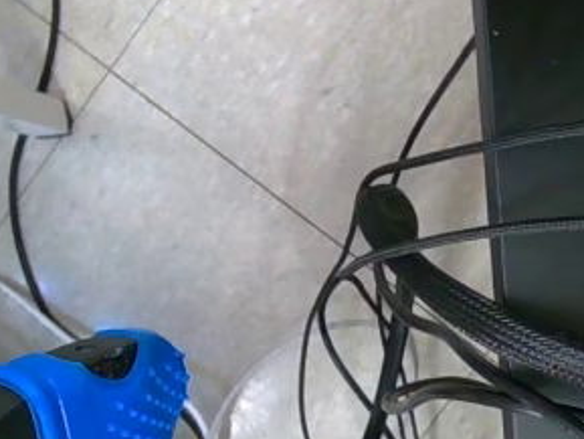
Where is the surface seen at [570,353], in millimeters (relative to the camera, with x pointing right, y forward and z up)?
(98, 266, -46)

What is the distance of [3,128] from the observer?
29.62 inches

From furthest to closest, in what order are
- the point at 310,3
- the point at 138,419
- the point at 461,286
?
1. the point at 310,3
2. the point at 461,286
3. the point at 138,419

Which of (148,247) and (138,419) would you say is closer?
(138,419)

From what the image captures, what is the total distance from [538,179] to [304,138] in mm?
521

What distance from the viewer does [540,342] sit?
0.271 m

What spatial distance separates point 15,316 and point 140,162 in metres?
0.200

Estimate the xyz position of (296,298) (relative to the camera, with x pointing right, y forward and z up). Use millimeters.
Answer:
(5, 803, -79)

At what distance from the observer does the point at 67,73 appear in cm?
82.2

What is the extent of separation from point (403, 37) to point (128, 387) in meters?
0.716

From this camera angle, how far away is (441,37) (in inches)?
30.49

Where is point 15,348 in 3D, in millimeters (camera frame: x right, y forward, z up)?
(-273, 842, -132)

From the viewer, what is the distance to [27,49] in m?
0.826

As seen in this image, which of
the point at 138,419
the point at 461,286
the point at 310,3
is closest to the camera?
the point at 138,419

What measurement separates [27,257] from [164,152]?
172mm

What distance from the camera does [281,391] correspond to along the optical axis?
810mm

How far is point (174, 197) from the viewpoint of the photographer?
0.815 metres

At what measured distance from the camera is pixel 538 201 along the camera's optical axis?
11.18 inches

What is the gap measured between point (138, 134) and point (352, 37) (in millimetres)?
225

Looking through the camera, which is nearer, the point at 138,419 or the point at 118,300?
the point at 138,419

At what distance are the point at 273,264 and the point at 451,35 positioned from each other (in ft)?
0.918

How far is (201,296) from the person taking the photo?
816 millimetres

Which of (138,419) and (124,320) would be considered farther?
(124,320)
